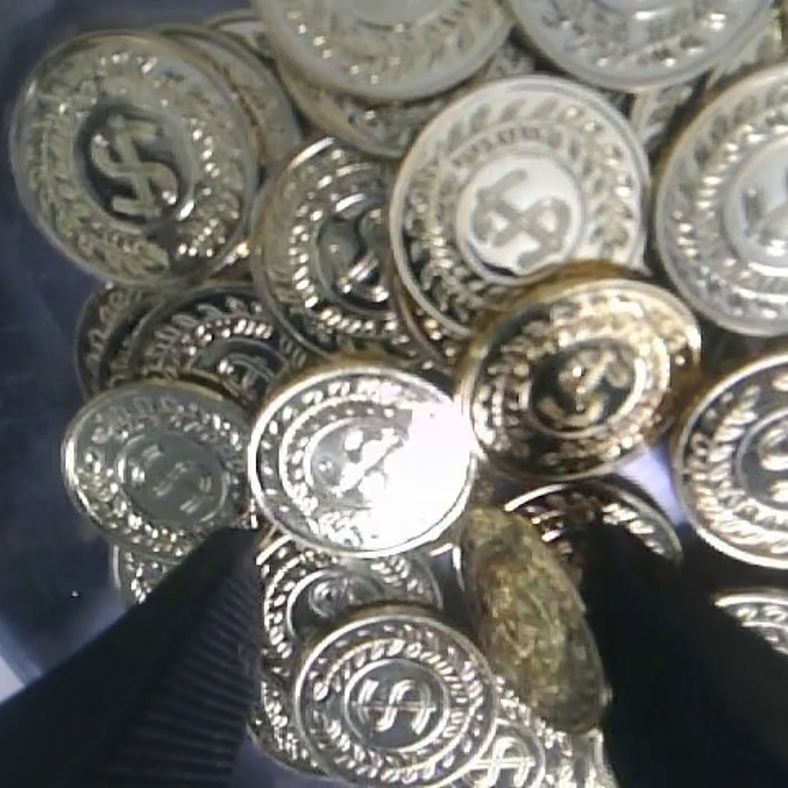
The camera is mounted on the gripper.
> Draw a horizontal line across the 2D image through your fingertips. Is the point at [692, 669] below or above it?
In the 2D image, the point at [692, 669] is below the fingertips.
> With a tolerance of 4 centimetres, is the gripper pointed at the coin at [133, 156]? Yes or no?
No.
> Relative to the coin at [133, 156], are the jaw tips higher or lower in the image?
The jaw tips are lower in the image.
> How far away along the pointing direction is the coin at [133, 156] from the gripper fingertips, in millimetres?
12 millimetres ahead.
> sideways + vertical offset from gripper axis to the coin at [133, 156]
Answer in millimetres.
The gripper should go 39 millimetres left and 61 millimetres up.
